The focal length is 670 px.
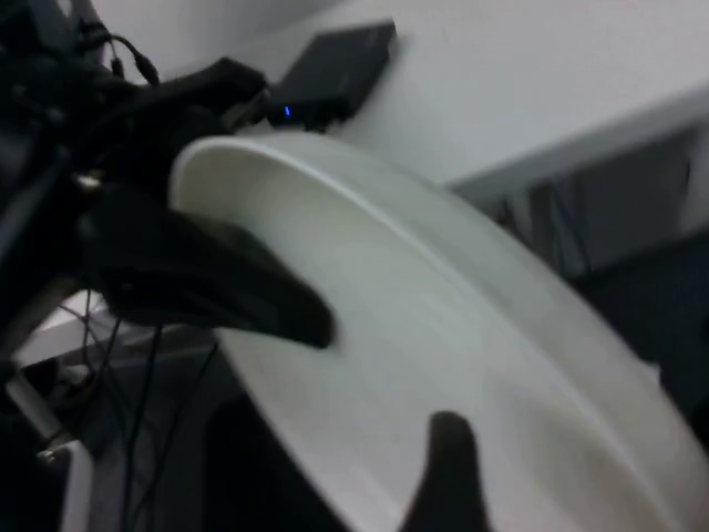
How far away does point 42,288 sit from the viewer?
7.96 inches

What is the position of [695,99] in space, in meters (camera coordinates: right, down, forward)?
(0.313, -0.166, 0.619)

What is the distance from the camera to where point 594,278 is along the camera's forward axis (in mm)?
627

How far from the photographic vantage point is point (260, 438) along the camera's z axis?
58.1 centimetres

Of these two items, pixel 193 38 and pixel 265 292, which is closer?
pixel 265 292

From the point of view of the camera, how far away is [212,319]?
21.0 centimetres

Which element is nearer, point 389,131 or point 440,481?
point 440,481

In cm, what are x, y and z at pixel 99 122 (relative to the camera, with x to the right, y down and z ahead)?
(-8.2, -5.1, 22.0)

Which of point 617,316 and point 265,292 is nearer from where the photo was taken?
point 265,292

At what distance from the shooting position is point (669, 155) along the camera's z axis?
0.831 m

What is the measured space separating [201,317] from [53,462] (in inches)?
12.17

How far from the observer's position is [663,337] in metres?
0.559

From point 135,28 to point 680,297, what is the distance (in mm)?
732

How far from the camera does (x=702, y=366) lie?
52.9 centimetres

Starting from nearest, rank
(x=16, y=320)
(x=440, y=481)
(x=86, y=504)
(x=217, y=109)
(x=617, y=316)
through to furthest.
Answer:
(x=440, y=481) → (x=16, y=320) → (x=217, y=109) → (x=86, y=504) → (x=617, y=316)

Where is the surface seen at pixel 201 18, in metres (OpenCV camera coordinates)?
(-0.202, -0.350, 0.905)

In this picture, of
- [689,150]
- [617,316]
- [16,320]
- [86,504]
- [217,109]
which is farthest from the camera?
[689,150]

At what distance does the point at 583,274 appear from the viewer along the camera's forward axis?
0.635 m

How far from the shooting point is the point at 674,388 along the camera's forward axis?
1.711ft

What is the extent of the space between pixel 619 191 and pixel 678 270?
1.010 ft

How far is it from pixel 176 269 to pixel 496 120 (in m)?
0.496

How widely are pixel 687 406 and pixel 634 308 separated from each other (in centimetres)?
10.7

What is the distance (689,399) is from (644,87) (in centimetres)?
28.3
